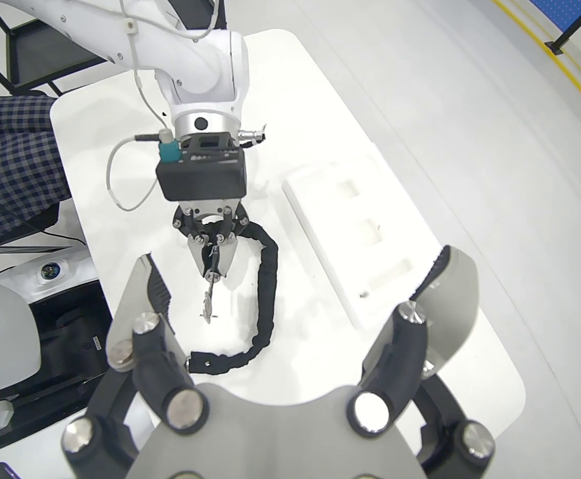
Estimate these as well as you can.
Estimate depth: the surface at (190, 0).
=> Roughly 893 mm from the viewpoint.
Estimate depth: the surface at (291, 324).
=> Roughly 429 mm from the viewpoint.
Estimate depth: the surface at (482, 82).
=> Roughly 1533 mm from the viewpoint.
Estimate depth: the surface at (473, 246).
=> Roughly 1191 mm from the viewpoint.
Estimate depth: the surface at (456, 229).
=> Roughly 1207 mm from the viewpoint.
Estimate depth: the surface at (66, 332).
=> Roughly 635 mm from the viewpoint.
